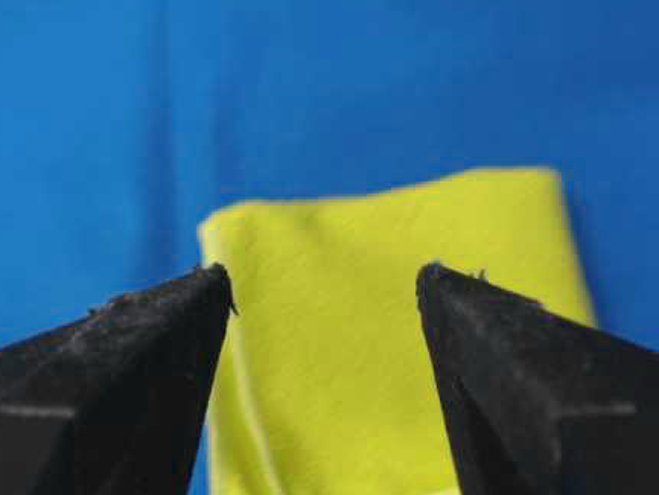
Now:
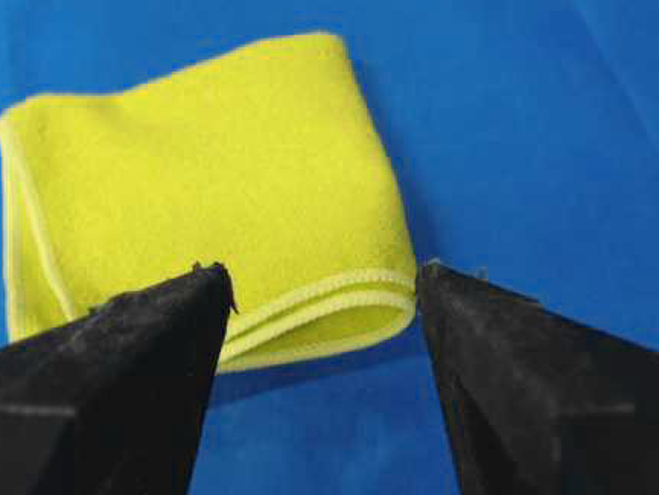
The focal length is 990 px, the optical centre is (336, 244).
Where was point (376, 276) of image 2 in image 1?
hidden
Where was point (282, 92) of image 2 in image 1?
[495, 237]
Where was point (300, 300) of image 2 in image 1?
hidden
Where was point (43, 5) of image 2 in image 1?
[251, 83]
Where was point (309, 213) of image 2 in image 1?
hidden
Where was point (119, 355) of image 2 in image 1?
on the gripper
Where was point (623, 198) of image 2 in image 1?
out of view
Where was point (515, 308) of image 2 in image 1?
on the gripper
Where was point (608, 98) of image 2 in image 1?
out of view
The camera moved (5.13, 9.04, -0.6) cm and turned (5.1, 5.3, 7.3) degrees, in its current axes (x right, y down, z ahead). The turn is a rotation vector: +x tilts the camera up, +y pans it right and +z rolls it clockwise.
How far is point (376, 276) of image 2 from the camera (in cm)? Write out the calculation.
Same point in image 1: hidden, so can't triangulate
Depth by eye ≈ 34.1 cm
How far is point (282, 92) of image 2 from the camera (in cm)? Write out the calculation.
Same point in image 1: (495, 237)
Lens distortion: small
Without the rotation = (495, 237) rotated by (-5.1, -5.3, -7.3) degrees = (406, 311)
Parallax in y = 311 − 92 = 219 px
Pixels from centre = 311 − 244 = 67 px
Depth = (focal length × move down − pixels from centre × move ahead) / parallax = (990 × 9.04 − 67 × (-0.6)) / 219 = (8949.6 − (-40.2)) / 219 = 8989.8 / 219 = 41.0 cm
